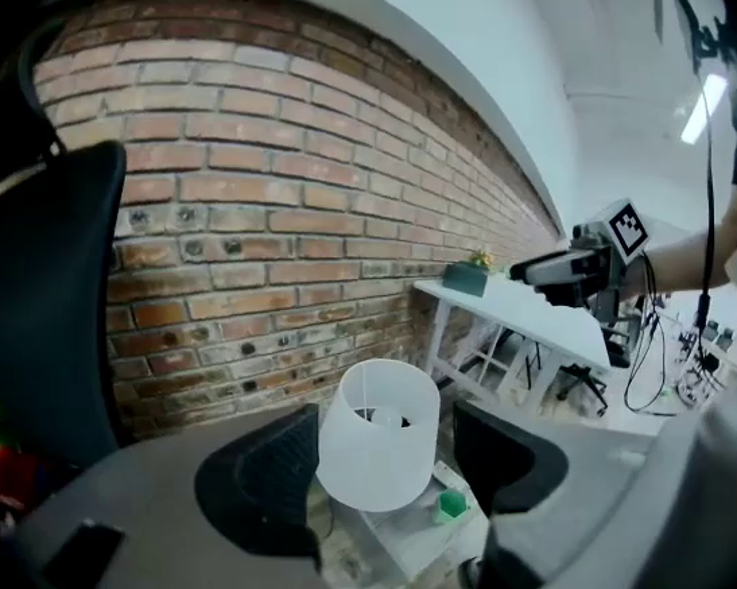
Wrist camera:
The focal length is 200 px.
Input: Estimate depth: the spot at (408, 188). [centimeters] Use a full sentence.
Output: The spot at (408, 188) sits 57.4 centimeters from the camera.
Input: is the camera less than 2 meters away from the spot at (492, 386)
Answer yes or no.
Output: Yes.
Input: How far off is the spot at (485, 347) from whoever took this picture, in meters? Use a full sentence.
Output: Seen from the camera, the spot at (485, 347) lies at a depth of 1.531 meters.
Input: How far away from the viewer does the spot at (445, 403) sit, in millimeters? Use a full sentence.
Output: The camera is separated from the spot at (445, 403) by 1089 millimeters.
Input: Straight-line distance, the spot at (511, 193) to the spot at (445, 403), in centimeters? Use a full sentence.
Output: Measured point to point, the spot at (511, 193) and the spot at (445, 403) are 134.9 centimeters apart.
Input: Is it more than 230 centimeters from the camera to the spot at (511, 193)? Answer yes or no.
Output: No.
